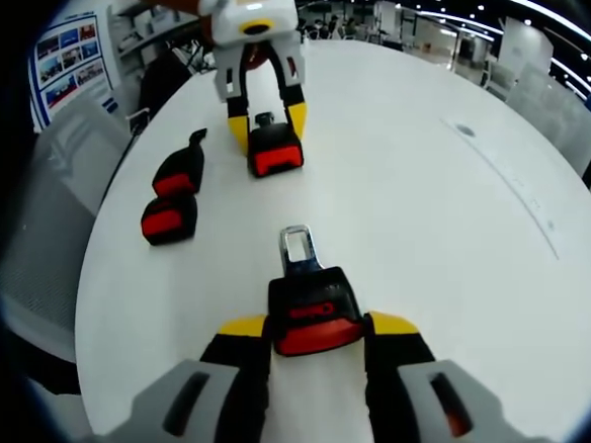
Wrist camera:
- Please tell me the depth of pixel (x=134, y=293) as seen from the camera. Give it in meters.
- 0.143m
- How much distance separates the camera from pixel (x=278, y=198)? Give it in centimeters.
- 19.0cm
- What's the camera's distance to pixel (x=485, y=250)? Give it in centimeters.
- 13.3cm
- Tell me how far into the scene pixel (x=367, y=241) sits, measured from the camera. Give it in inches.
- 6.1in
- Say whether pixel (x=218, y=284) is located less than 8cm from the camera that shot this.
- Nope
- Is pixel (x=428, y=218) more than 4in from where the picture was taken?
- Yep
